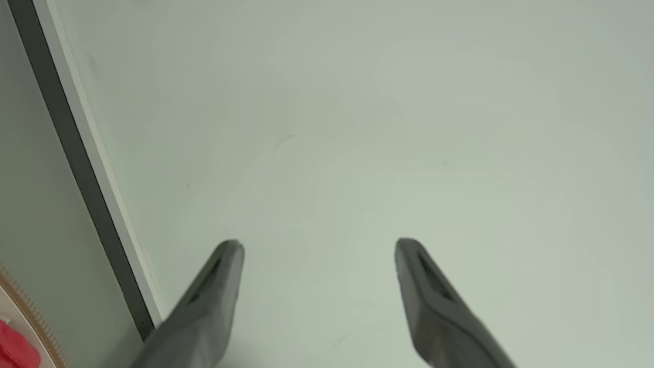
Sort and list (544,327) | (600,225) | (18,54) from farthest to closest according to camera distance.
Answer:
(544,327) > (600,225) > (18,54)

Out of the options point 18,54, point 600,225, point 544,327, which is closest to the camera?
point 18,54

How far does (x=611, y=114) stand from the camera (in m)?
0.54

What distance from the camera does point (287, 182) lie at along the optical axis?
616 mm

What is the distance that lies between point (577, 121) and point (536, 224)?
168mm

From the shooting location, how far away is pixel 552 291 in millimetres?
663

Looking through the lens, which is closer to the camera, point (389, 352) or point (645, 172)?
point (645, 172)

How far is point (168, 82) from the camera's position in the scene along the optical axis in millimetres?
564

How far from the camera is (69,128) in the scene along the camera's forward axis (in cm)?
59.5

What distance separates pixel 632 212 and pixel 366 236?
41.5cm

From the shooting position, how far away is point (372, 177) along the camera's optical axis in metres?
0.60

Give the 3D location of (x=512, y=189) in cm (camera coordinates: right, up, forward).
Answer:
(28.6, -0.9, 59.5)

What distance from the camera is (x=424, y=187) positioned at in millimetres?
604

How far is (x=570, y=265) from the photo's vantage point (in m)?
0.64

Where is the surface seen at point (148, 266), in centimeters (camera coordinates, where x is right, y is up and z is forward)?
(-35.0, -16.1, 71.0)

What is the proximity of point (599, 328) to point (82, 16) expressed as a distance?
1002mm

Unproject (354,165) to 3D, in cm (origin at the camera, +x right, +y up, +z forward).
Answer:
(4.2, 2.8, 59.6)

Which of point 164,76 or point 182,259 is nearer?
point 164,76

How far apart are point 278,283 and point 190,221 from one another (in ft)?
0.66

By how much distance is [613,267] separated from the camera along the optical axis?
63.2 centimetres

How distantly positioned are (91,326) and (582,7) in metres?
0.90

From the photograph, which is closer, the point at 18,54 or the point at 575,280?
the point at 18,54

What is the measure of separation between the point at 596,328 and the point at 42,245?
38.17 inches
